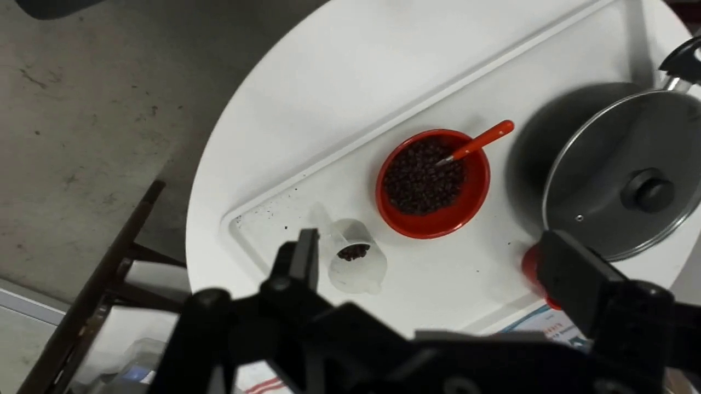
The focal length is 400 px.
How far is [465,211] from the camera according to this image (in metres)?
0.58

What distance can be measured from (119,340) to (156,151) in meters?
0.64

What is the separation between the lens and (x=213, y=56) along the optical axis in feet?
3.93

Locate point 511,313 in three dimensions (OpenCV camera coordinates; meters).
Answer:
(0.295, 0.213, 0.736)

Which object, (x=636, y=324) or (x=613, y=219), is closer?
(x=636, y=324)

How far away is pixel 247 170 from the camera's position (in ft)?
1.82

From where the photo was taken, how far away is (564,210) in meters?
0.53

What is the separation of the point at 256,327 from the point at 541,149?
52.0 centimetres

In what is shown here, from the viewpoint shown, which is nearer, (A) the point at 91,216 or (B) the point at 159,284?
(B) the point at 159,284

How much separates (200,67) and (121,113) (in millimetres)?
278

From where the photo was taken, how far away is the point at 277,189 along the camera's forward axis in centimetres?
54.8

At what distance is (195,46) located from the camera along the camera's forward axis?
1176 mm

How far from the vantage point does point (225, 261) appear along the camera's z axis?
608 mm

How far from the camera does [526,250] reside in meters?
0.69

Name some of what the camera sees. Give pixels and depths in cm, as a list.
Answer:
- red-handled spoon (484,139): 50.7 cm

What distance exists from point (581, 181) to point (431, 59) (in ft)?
0.83

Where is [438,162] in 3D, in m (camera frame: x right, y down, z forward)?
(0.123, -0.050, 0.562)

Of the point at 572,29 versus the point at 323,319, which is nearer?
the point at 323,319
